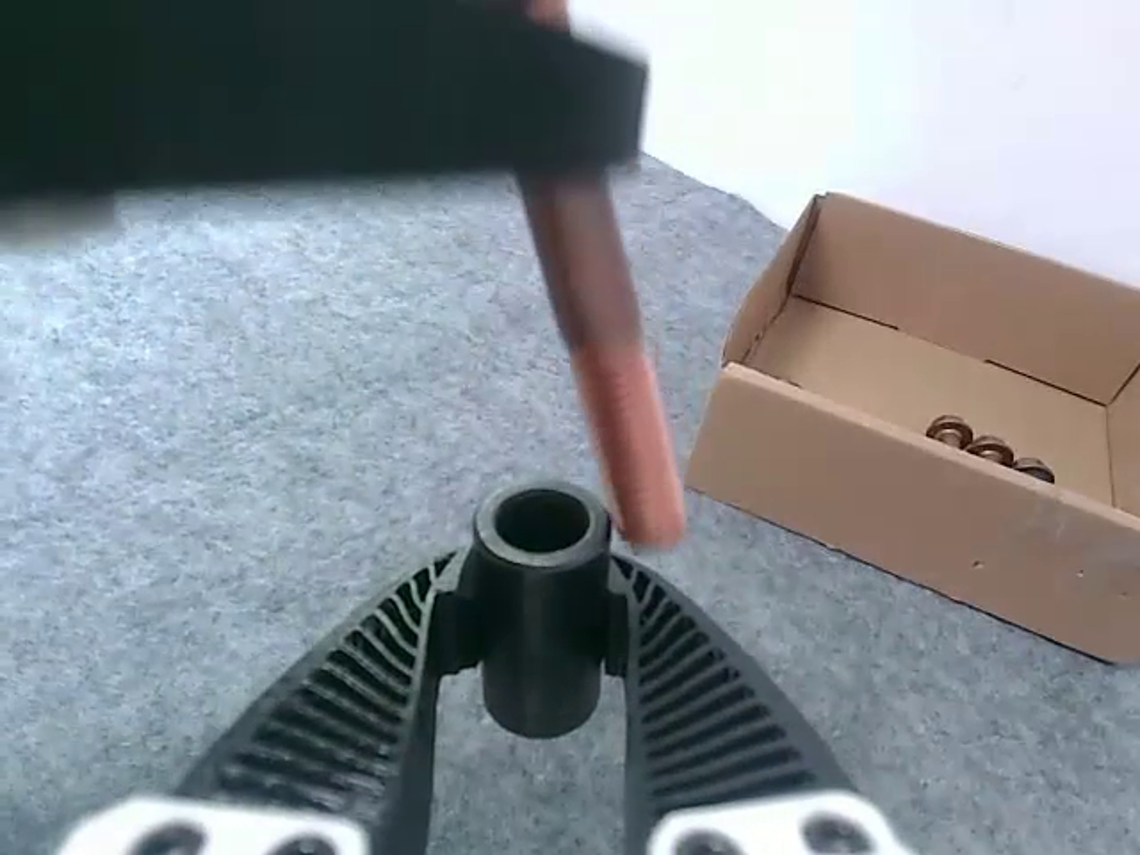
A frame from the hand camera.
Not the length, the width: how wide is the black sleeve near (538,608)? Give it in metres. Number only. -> 0.024
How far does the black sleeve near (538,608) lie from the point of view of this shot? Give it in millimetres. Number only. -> 114
